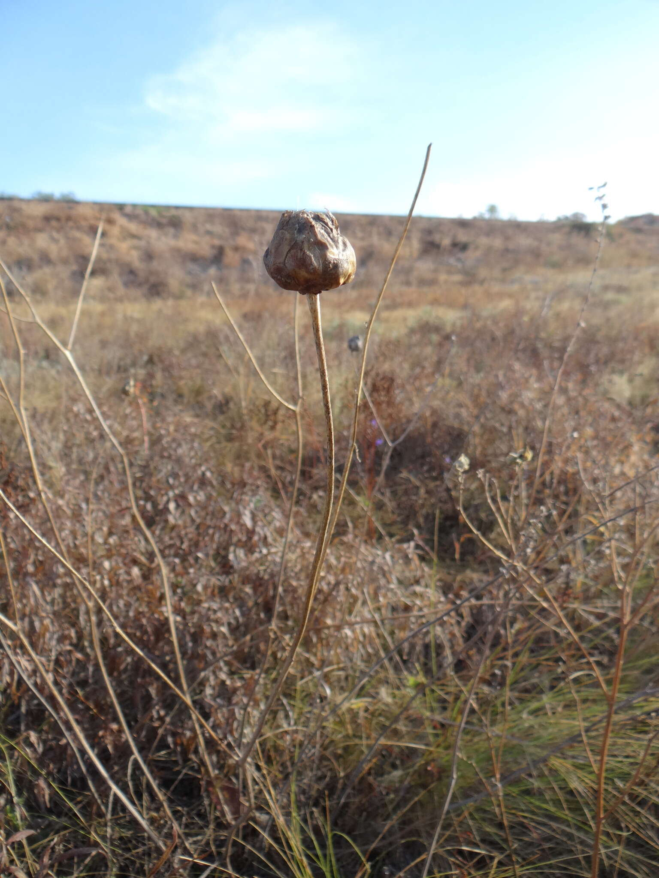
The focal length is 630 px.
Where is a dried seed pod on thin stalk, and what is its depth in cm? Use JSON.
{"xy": [308, 272], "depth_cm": 18.9}
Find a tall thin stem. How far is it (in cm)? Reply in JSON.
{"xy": [322, 525], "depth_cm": 21.2}
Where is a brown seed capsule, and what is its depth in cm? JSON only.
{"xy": [309, 253], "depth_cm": 18.8}
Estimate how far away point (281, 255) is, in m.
0.19
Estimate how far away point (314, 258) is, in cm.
18.8
